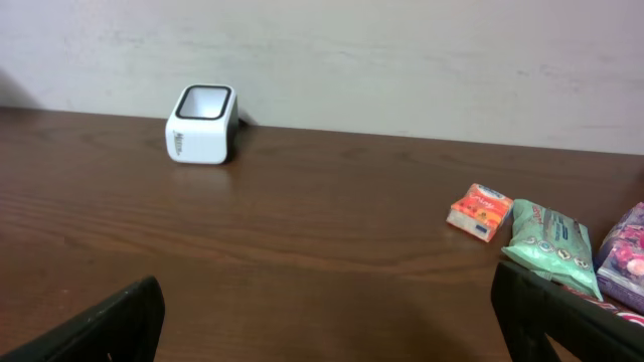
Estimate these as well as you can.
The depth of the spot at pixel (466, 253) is 35 centimeters.
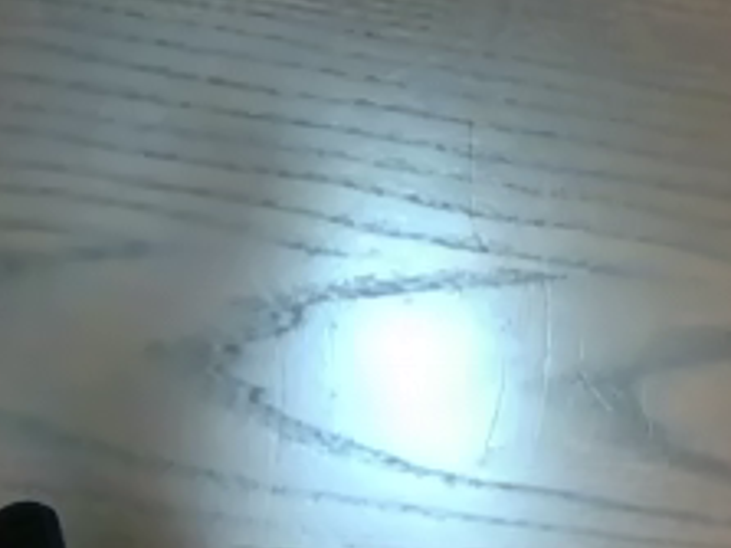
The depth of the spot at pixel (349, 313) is 29 centimeters.
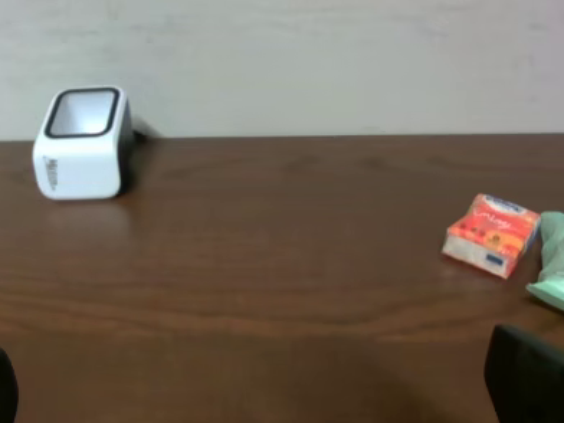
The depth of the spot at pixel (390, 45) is 55 centimeters.
